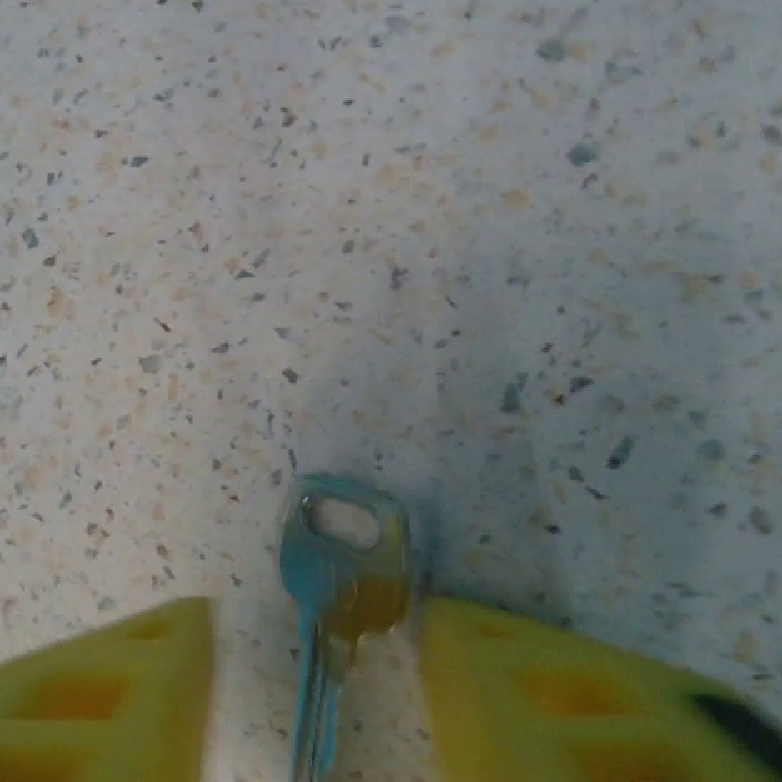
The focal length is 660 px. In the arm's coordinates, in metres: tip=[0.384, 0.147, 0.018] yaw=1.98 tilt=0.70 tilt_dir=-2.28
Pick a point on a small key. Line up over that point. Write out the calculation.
Small key: pixel (342, 557)
Going straight down, the gripper lands at: (331, 624)
Gap right in the picture ≈ 0.002 m
Gap up in the picture ≈ 0.009 m
Picture right, in the arm's axes = (cos(yaw), sin(yaw)) = (cos(1.98), sin(1.98)) = (-0.398, 0.917)
Picture up, in the arm's axes = (-sin(yaw), cos(yaw)) = (-0.917, -0.398)
Move = gap right * picture right + gap up * picture up = 0.002 * (-0.398, 0.917) + 0.009 * (-0.917, -0.398) = (-0.009, -0.002) m
Goal = tip + move = (0.384, 0.147) + (-0.009, -0.002) = (0.375, 0.145) m
Distance to move = sqrt((-0.009)^2 + (-0.002)^2) = 0.009 m
Lined up already (within 0.02 m)? 0.009 < 0.02, so yes
